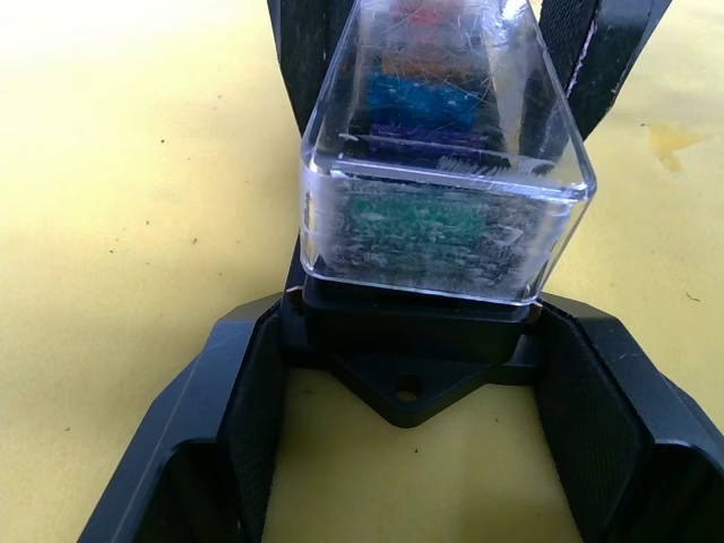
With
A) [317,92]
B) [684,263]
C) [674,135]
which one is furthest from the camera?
[674,135]

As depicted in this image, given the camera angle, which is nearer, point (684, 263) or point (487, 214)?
point (487, 214)

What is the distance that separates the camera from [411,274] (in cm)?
6.9

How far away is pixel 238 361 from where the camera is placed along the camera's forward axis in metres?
0.067

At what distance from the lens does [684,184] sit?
0.140m

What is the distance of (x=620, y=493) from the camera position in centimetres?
6.1

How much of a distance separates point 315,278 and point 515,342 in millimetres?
37

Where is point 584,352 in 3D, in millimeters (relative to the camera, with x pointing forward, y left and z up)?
(70, -36, -14)

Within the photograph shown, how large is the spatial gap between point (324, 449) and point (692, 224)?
0.121 m

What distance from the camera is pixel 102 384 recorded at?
0.300 feet

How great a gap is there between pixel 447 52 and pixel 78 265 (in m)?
0.099

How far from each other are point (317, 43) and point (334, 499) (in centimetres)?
8.3

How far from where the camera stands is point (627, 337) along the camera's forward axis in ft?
0.229

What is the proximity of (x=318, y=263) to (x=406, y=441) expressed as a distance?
4.3 centimetres

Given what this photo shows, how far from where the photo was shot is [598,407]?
66 millimetres

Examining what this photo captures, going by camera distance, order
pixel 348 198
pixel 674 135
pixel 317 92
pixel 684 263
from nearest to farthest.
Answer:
pixel 348 198 → pixel 317 92 → pixel 684 263 → pixel 674 135

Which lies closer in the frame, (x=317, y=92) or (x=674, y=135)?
(x=317, y=92)

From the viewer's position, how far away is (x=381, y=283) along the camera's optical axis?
7.1cm

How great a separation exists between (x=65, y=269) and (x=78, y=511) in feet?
0.193

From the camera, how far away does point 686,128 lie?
16.0 centimetres

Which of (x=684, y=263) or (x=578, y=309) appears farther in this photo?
(x=684, y=263)

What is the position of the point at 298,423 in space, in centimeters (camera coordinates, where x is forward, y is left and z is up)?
(8.9, 1.2, -3.2)

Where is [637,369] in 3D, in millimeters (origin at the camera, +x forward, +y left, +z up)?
(65, -41, -15)
